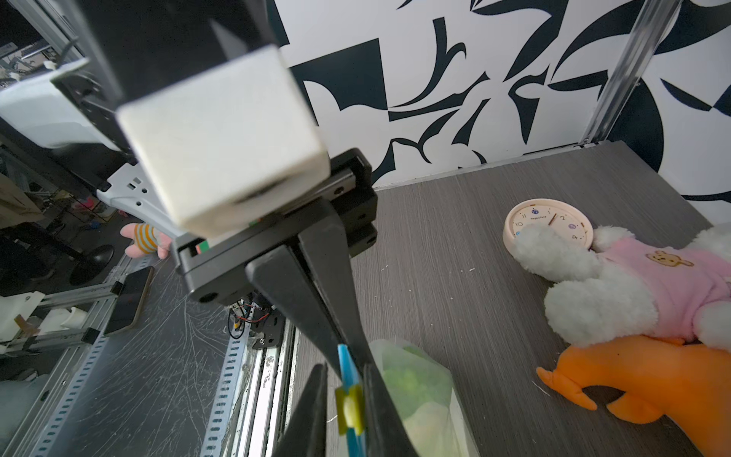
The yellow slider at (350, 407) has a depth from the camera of 9cm.
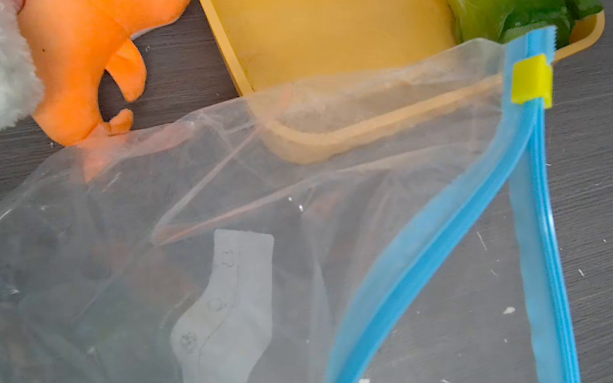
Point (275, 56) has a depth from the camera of 38cm.
